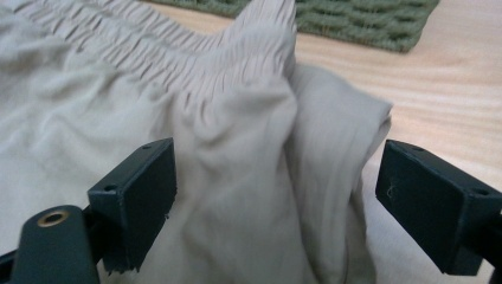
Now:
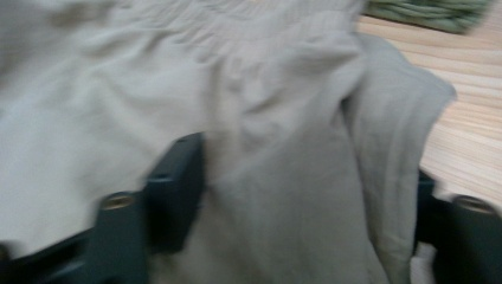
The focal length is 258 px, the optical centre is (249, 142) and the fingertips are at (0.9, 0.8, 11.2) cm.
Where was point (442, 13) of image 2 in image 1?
[384, 35]
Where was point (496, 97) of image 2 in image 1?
[433, 111]
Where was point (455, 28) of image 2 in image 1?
[397, 48]
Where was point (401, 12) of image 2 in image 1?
[349, 33]
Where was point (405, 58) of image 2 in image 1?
[348, 85]
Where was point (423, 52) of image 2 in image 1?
[370, 69]
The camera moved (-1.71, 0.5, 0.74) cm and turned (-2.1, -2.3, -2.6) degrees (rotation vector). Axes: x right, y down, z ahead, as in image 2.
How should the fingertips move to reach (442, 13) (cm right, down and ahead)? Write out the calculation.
Same point in image 1: (384, 35)
Lens distortion: small
With the camera's turn undone = (384, 35) rotated by (2.1, 2.3, 2.6) degrees = (405, 28)
Disparity in x = 405 - 442 = -37 px
Pixels from centre = 405 - 249 = 156 px
Depth = (focal length · move right - pixels from centre · move ahead) / disparity = (258 · (-1.71) - 156 · 0.74) / (-37) = (-441.18 - 115.44) / (-37) = -556.62 / (-37) = 15.0 cm
Right of the camera = (x - centre x) · depth / focal length = (442 - 249) · 15.0 / 258 = 11.2 cm
Down from the camera = (y - centre y) · depth / focal length = (13 - 142) · 15.0 / 258 = -7.5 cm
From the fingertips = (right, down, depth) - fingertips = (11.2, -7.5, 15.0) - (0.9, 0.8, 11.2) = (10.3, -8.3, 3.8) cm
Between the fingers? no
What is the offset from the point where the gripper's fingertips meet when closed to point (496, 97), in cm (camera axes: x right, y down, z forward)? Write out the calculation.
Same point in image 1: (433, 111)
Lens distortion: small
With the camera's turn undone = (433, 111) rotated by (2.1, 2.3, 2.6) degrees = (451, 109)
Disparity in x = 451 - 496 = -45 px
Pixels from centre = 451 - 249 = 202 px
Depth = (focal length · move right - pixels from centre · move ahead) / disparity = (258 · (-1.71) - 202 · 0.74) / (-45) = (-441.18 - 149.48) / (-45) = -590.66 / (-45) = 13.1 cm
Right of the camera = (x - centre x) · depth / focal length = (496 - 249) · 13.1 / 258 = 12.5 cm
Down from the camera = (y - centre y) · depth / focal length = (97 - 142) · 13.1 / 258 = -2.3 cm
From the fingertips = (right, down, depth) - fingertips = (12.5, -2.3, 13.1) - (0.9, 0.8, 11.2) = (11.6, -3.1, 1.9) cm
Between the fingers? no
